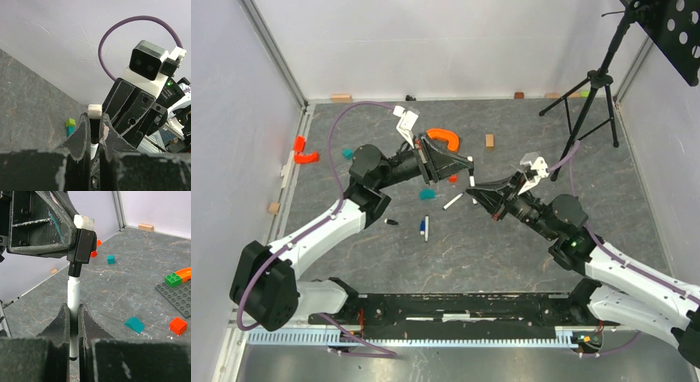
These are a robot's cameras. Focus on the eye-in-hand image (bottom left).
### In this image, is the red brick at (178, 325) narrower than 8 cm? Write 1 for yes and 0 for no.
1

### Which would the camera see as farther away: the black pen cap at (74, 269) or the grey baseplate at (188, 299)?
The grey baseplate is the farther one.

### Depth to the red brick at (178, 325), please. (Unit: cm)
37.5 cm, roughly.

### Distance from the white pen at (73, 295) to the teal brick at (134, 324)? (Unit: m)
approx 0.345 m

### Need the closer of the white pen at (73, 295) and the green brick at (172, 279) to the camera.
The white pen is the nearer one.

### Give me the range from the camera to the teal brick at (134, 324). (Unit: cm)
The depth is 42.8 cm.

